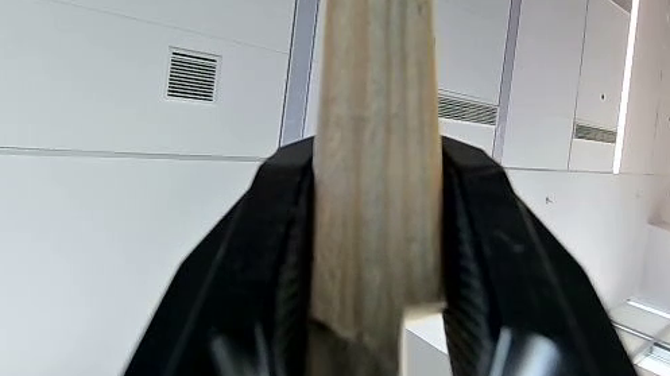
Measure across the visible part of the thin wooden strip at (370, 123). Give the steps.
Physical size ≈ 2.1 cm
Opposite edges: (320, 122), (437, 126)
Size in pixels = √((437 − 320)² + (126 − 122)²) = 117 px
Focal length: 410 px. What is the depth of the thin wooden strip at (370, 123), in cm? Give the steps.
Distance = focal length × physical size / size in pixels = 410 × 2.1 / 117 = 7.4 cm
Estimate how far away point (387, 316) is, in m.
0.066
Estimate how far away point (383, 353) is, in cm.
6.5
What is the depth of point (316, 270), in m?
0.068
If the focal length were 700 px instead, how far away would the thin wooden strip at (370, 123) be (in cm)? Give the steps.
Distance = focal length × physical size / size in pixels = 700 × 2.1 / 117 = 12.6 cm
